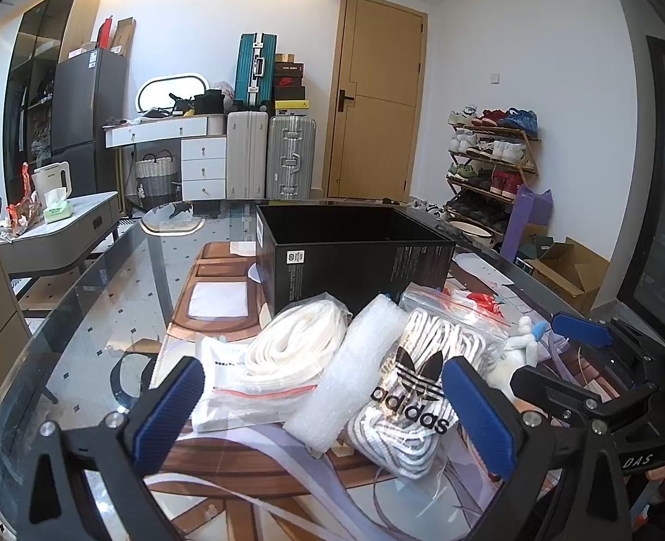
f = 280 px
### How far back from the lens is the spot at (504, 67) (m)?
1.39 m

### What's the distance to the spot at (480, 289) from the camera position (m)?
0.34 m

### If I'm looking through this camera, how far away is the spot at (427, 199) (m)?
2.60 m

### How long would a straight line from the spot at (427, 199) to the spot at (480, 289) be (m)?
2.48 m

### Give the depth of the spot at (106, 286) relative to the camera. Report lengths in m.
0.26 m

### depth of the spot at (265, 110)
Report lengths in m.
1.82 m

